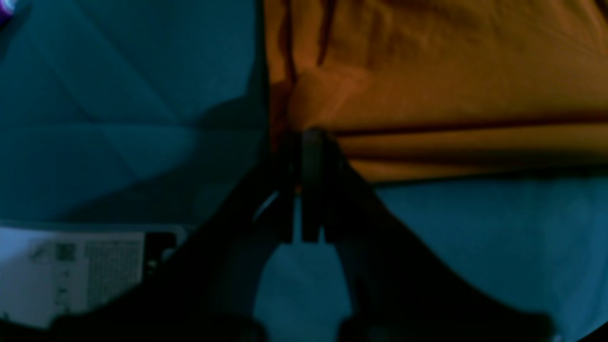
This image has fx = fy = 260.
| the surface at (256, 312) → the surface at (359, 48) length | 0.151 m |
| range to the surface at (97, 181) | 0.123 m |
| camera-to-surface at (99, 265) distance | 0.111 m |
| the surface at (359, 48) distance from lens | 0.134 m |
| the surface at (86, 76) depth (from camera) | 0.120 m |
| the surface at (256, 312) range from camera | 0.141 m |
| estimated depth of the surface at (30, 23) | 0.115 m |
